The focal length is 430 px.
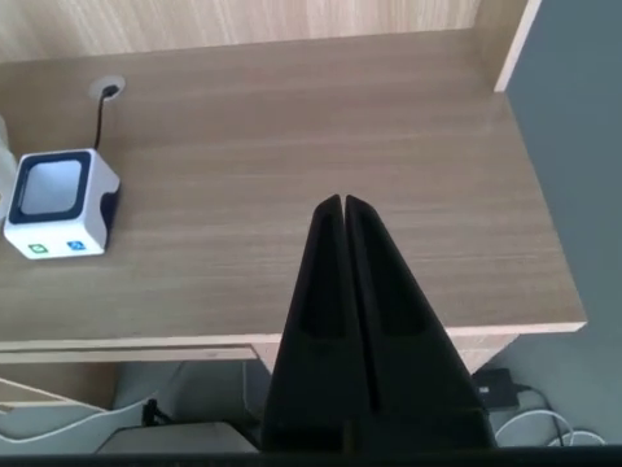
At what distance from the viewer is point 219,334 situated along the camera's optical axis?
0.43 m

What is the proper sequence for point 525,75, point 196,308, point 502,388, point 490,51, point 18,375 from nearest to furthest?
1. point 196,308
2. point 490,51
3. point 18,375
4. point 502,388
5. point 525,75

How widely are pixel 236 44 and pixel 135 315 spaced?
0.45 m

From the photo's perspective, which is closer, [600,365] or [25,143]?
[25,143]

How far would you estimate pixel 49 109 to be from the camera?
2.070ft

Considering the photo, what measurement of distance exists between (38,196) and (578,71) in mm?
1900

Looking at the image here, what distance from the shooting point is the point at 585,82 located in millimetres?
1627

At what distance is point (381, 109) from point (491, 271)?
0.878 ft

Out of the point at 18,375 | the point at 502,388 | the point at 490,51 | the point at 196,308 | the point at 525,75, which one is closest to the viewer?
the point at 196,308

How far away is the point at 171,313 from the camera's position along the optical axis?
1.462 feet

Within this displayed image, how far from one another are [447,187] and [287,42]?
0.36 m

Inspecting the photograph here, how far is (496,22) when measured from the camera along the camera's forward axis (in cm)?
53.9

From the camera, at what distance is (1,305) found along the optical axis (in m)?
0.46

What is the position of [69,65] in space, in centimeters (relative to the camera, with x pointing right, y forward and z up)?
(-39.5, 68.2, 27.5)

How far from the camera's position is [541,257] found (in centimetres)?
45.2

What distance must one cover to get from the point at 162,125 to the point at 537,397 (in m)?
1.06

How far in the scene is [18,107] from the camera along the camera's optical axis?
63.8 cm

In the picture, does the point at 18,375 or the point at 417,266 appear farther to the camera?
the point at 18,375

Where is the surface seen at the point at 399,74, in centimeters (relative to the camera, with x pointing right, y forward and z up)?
(13.0, 61.9, 23.3)

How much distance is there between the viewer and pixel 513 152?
529mm

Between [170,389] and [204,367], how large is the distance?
0.10 m

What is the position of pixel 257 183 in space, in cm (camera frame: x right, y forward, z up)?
(-6.7, 53.1, 6.3)

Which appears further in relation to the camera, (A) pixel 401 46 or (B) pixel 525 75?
(B) pixel 525 75
